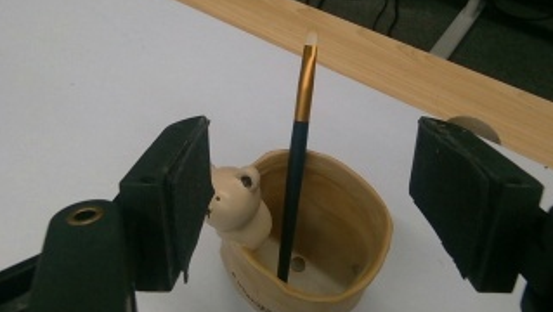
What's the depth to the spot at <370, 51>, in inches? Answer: 14.9 in
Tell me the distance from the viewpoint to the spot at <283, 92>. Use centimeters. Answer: 31.9 cm
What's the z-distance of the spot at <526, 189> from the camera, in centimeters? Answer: 7.0 cm
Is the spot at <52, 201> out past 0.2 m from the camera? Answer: yes
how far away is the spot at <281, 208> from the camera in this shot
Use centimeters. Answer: 21.4 cm
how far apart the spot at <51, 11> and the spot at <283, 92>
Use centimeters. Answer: 26.8 cm
